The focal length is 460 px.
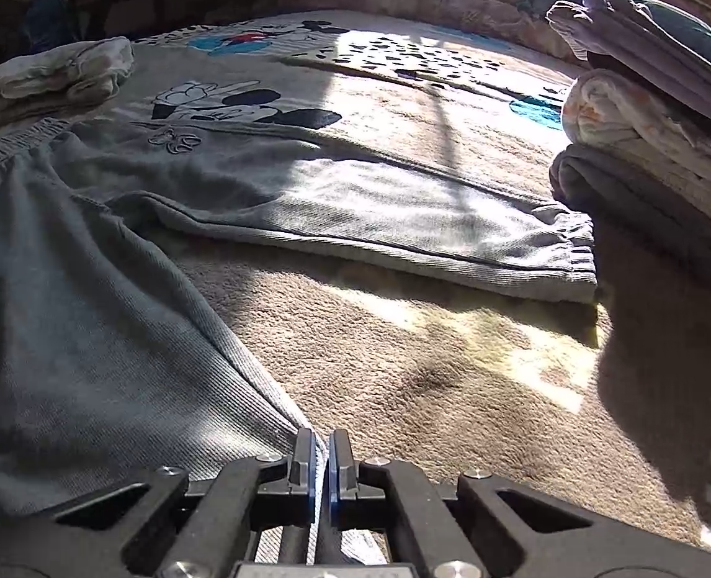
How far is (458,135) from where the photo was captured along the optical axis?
0.397 m

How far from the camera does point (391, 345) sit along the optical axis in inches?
8.15

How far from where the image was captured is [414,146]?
371 millimetres

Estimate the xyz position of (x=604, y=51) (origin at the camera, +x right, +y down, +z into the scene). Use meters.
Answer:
(0.183, -0.176, 0.269)

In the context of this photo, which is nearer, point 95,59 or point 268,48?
point 95,59

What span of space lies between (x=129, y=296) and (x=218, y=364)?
65mm

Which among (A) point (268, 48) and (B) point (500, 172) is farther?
(A) point (268, 48)

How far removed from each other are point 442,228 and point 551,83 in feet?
1.901

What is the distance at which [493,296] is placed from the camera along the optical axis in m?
0.239

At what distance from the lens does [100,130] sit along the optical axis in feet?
1.165

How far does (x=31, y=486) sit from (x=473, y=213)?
0.910ft

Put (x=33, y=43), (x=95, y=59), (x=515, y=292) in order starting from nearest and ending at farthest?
1. (x=515, y=292)
2. (x=95, y=59)
3. (x=33, y=43)

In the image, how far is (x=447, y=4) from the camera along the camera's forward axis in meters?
0.994

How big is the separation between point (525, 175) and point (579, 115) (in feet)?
0.232

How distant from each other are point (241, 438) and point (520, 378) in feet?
0.406

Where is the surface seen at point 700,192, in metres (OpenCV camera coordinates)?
(0.247, -0.075, 0.258)

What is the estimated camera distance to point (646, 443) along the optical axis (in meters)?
0.173

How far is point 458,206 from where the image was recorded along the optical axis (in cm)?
29.5

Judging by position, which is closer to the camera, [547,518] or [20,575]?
[20,575]

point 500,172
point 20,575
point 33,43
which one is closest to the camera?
point 20,575

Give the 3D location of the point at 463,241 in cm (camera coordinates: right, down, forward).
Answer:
(6.2, -2.8, 26.1)

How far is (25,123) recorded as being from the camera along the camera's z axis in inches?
17.22

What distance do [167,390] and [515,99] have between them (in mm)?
548
